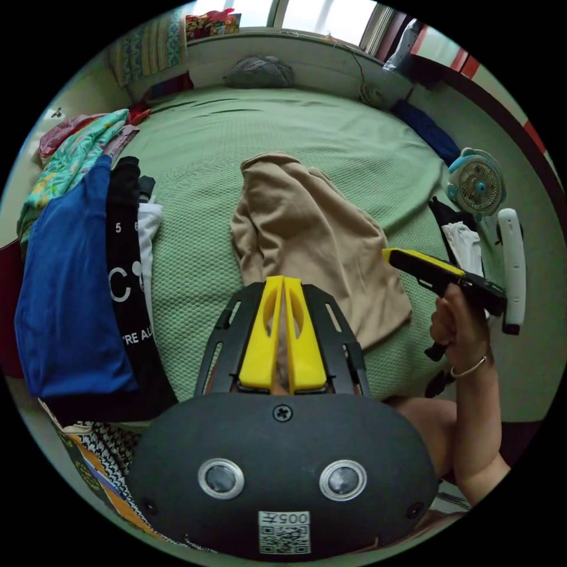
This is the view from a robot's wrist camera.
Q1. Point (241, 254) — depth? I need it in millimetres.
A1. Close to 230 millimetres.

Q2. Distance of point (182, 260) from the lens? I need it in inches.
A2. I'd estimate 8 inches.

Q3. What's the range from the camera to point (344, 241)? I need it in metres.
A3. It's roughly 0.26 metres from the lens.

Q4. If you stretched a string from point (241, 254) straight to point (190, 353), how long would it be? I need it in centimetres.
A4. roughly 16 centimetres

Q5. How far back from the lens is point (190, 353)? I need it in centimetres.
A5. About 20 centimetres from the camera.

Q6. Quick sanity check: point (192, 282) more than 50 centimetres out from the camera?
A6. Nope.

